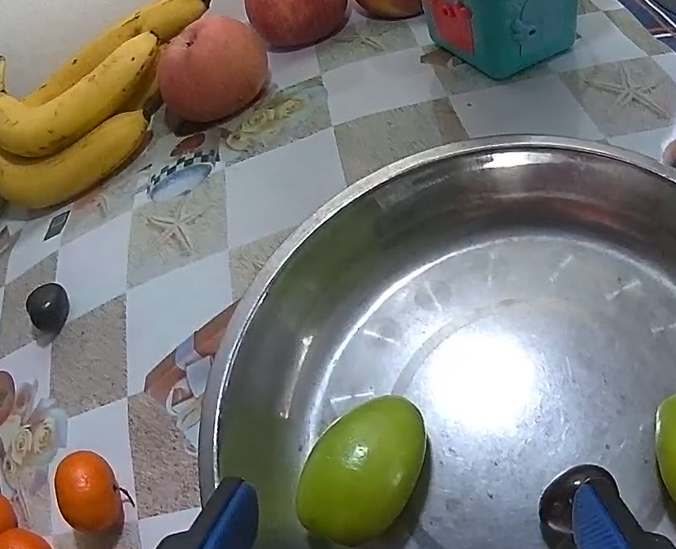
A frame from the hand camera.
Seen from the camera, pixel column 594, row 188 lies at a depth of 7.3in.
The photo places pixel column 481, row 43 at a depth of 9.8in.
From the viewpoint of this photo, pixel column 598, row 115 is 9.2in away.
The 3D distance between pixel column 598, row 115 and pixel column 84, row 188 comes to 13.4in.
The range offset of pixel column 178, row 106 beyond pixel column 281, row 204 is 1.7in.
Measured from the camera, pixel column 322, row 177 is 10.3in away.
